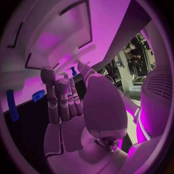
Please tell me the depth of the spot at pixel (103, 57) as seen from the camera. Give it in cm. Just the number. 19.8
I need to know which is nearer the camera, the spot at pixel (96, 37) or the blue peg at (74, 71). spot at pixel (96, 37)
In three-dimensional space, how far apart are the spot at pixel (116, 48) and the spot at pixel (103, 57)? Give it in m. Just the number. 0.066
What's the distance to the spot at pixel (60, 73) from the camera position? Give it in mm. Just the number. 125
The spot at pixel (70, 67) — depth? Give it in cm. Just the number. 12.5
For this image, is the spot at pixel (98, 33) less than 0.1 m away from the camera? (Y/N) Y
